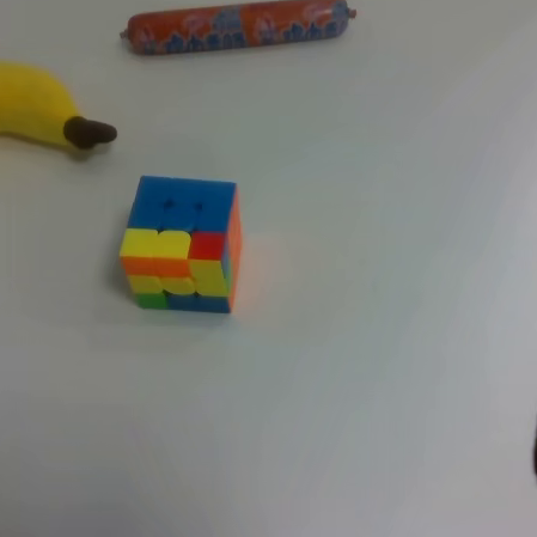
- How far back from the lens is the cube located at [184, 245]? (in cm) Return JSON.
- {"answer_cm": 39.9}
- How far back from the lens is the sausage located at [238, 23]? (in cm) Return JSON.
- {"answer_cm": 62.1}
- How much jaw opening does the sausage located at [238, 23] require? (in cm) Return JSON.
- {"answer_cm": 3.5}
- Estimate the physical length of the sausage located at [238, 23] from the picture. (in cm) Return JSON.
- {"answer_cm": 20.3}
- What distance separates the cube located at [184, 245] from the sausage located at [238, 23]? (in cm) Return JSON.
- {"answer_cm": 29.5}
